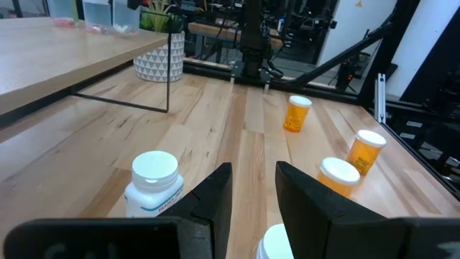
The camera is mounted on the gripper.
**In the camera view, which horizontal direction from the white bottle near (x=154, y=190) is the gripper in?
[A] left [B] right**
B

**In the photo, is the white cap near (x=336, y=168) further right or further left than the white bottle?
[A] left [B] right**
B

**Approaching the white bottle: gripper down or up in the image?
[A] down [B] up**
A

